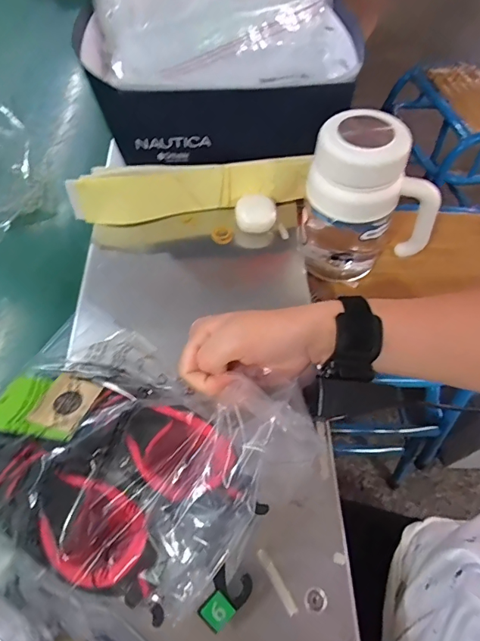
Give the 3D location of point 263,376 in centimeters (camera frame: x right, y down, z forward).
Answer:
(1.9, 4.5, 36.4)

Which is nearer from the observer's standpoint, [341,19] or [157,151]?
[157,151]

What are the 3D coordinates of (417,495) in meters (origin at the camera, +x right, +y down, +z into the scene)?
(0.406, 0.400, 1.054)

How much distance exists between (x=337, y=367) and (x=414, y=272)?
0.897 ft

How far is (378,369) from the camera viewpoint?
0.380m

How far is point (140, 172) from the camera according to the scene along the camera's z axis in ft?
1.588

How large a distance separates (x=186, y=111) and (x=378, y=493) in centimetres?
91.8

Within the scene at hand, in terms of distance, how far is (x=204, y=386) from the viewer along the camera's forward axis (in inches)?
13.28

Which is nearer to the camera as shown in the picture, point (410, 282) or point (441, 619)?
point (441, 619)

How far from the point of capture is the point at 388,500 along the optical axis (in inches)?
40.33

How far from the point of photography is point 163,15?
545 millimetres

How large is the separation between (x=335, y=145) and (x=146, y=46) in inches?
12.68

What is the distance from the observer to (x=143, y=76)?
56.7 cm

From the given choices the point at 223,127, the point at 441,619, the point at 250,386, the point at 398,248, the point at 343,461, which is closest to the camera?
the point at 250,386

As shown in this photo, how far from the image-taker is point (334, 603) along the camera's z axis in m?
0.336

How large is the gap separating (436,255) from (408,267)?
0.041 metres

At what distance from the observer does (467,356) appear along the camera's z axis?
0.351 m

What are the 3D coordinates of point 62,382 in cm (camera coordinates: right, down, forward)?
(-14.3, 4.9, 35.2)

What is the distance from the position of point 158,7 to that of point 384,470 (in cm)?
100.2

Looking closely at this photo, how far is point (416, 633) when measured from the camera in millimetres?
390

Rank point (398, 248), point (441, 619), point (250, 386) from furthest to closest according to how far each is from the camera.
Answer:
point (398, 248), point (441, 619), point (250, 386)

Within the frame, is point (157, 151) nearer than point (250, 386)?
No

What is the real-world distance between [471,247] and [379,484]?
25.45 inches
